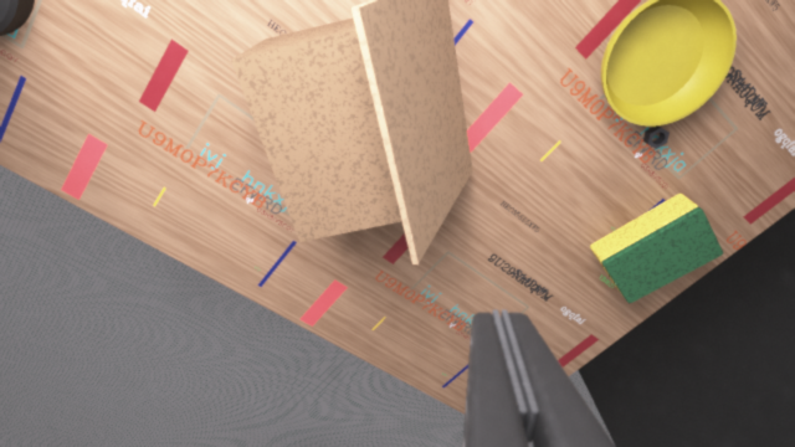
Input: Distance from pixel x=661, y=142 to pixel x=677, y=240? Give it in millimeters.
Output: 88
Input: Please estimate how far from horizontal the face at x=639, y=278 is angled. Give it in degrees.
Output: 0
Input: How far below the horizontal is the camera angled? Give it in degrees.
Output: 61
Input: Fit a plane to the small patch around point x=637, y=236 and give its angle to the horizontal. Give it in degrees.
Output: 88
